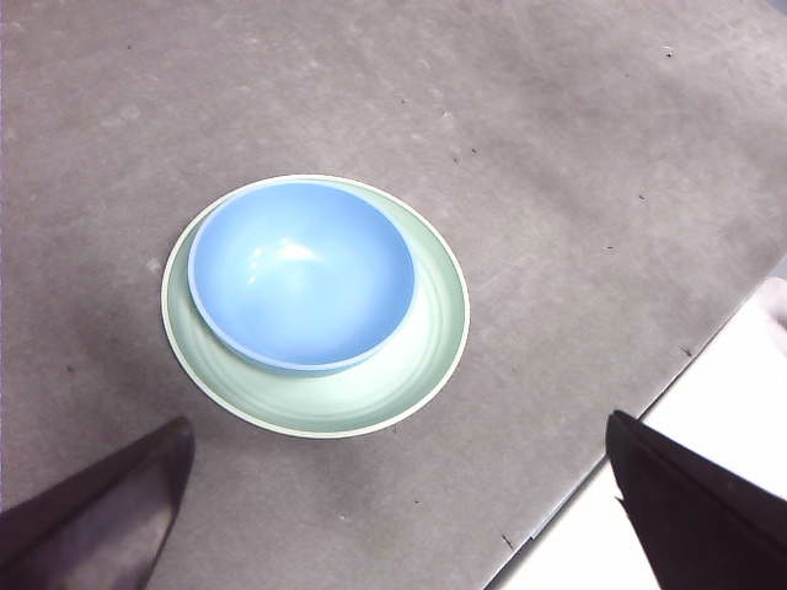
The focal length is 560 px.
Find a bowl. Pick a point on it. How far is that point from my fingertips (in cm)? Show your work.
Where the fingertips would meet: pixel (407, 429), depth ≈ 12.3 cm
Bowl: pixel (301, 274), depth ≈ 40.0 cm
Ahead = object depth - fingertip depth = 40.0 - 12.3 = 27.7 cm
Right of the fingertips ≈ -7.3 cm
Down from the fingertips ≈ -4.5 cm
Straight-line distance = √(ahead² + right² + down²) = √(27.7² + (-7.3)² + (-4.5)²) = 29.0 cm
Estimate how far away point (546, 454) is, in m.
0.37
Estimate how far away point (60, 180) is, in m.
0.40
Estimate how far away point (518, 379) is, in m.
0.40
